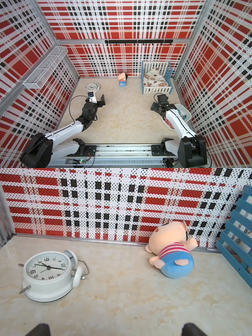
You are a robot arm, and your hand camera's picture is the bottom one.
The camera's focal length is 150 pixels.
1. How far off is the plush doll located at (x=172, y=260) from the hand's fingertips? In meters, please. Digits only.
0.313
2. What is the projected distance from the fingertips to the alarm clock located at (x=48, y=276) along the approach direction? In meters, please. Digits only.
0.201
3. is the gripper right of the alarm clock located at (x=48, y=276)
yep
